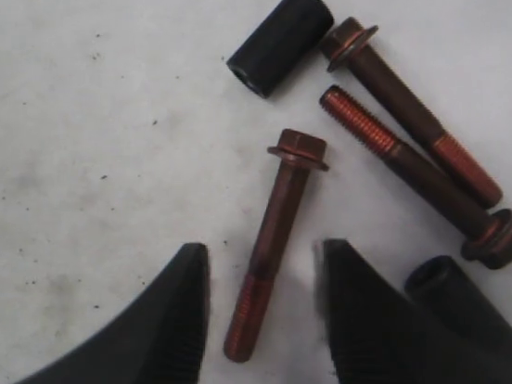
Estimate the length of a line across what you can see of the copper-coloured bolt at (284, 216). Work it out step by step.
Real span: about 6.8 cm
Edges: (256, 343), (303, 134)
Apparent span = sqrt((303 - 256)^2 + (343 - 134)^2) = 214 px
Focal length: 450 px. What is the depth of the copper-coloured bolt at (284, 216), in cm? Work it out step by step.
Distance = focal length * real span / apparent span = 450 * 6.8 / 214 = 14.3 cm
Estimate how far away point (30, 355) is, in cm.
15.0
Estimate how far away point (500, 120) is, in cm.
15.3
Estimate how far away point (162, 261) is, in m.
0.151
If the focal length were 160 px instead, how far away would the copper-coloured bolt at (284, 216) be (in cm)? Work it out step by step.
Distance = focal length * real span / apparent span = 160 * 6.8 / 214 = 5.1 cm
